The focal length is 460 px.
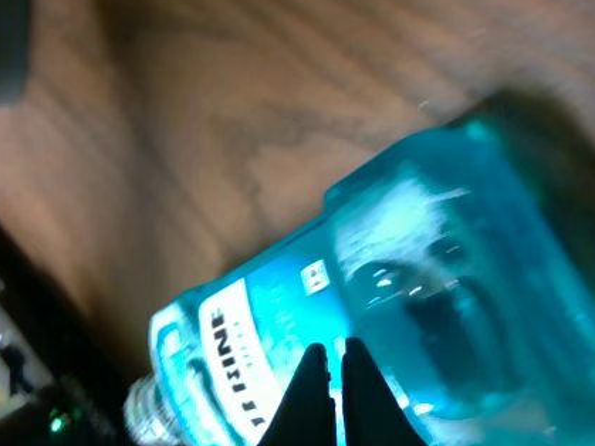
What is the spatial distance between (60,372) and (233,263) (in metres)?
0.15

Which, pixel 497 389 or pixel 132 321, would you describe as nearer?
pixel 497 389

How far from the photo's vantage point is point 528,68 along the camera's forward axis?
0.10 meters

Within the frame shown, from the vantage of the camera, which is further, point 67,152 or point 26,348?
point 26,348

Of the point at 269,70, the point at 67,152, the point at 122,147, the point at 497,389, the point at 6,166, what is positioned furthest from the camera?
the point at 6,166

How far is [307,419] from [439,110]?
0.266 ft

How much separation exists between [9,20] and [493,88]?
0.23 meters

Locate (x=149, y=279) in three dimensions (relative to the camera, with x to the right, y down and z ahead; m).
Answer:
(-0.069, 0.026, 0.221)

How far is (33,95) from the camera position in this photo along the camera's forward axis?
249 millimetres

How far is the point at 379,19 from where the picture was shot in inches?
4.59

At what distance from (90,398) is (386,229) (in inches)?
8.73

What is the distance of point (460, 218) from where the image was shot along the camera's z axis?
0.301 feet

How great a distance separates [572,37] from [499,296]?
56 mm

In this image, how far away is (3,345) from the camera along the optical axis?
0.29 meters

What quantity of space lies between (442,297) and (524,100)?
48 mm

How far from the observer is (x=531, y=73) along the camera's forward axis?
98 mm

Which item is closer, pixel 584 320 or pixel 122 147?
pixel 584 320

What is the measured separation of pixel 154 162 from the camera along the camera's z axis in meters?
0.20

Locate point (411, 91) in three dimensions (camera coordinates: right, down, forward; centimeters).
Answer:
(2.9, -3.4, 11.6)

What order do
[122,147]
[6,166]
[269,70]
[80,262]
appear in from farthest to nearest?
1. [6,166]
2. [80,262]
3. [122,147]
4. [269,70]

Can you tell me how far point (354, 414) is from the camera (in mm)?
65

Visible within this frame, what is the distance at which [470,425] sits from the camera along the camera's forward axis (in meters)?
0.09

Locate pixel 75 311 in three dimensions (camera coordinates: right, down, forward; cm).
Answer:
(-13.3, 5.3, 28.6)
